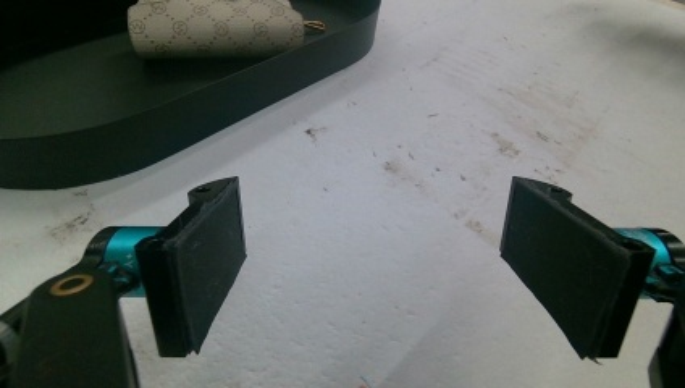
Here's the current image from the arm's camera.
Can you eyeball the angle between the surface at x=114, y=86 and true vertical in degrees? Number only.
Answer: 90
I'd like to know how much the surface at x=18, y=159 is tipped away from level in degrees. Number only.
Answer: 87
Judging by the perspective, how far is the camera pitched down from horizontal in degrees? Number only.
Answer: 49
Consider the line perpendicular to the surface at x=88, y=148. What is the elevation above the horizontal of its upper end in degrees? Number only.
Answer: 4
